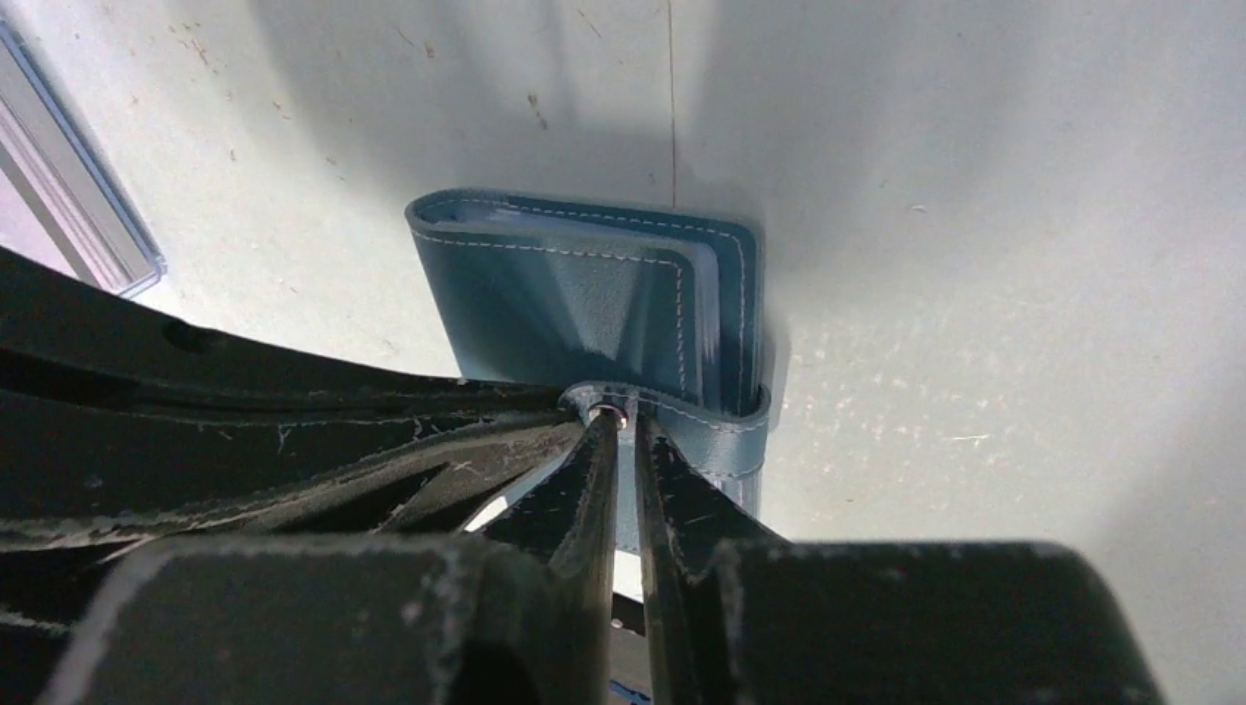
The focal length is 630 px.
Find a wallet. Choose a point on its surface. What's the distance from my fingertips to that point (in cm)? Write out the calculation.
Where the fingertips would meet: pixel (626, 428), depth ≈ 14.9 cm
Wallet: pixel (598, 294), depth ≈ 12.9 cm
Ahead = object depth - fingertip depth = 12.9 - 14.9 = -2.0 cm
Right of the fingertips ≈ -0.6 cm
Down from the fingertips ≈ -3.0 cm
Total distance = √(ahead² + right² + down²) = √((-2.0)² + (-0.6)² + (-3.0)²) = 3.7 cm
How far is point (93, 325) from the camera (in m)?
0.094
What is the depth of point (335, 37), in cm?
13.8
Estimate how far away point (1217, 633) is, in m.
0.135
